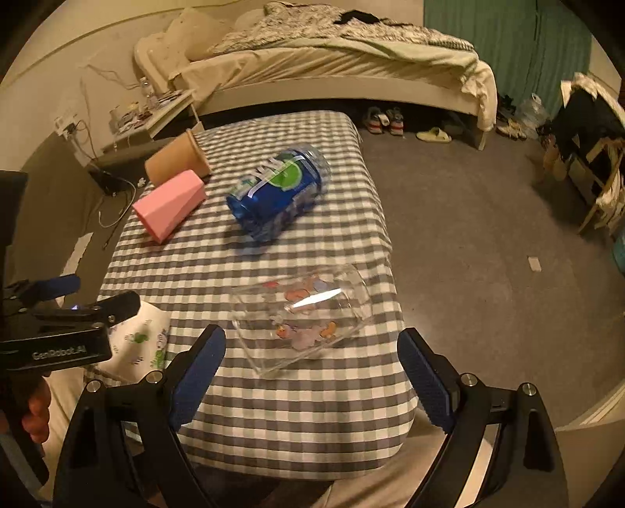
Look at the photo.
Q: Work out how far the surface at <412, 366> is from the camera's viewpoint. [m]
A: Roughly 0.091 meters from the viewpoint.
Q: Give the depth of the surface at <138, 215> relative to the camera. [m]
A: I'd say 0.246 meters.
Q: how far the surface at <138, 215> from the surface at <210, 208>
[m]
A: Around 0.104 meters, point to point.
Q: Less than 0.3 meters from the camera: is that where the surface at <330, 397> is?
A: Yes.
Q: What's the 3D distance the surface at <330, 397> to the surface at <412, 366>? [m]
A: ~0.112 meters
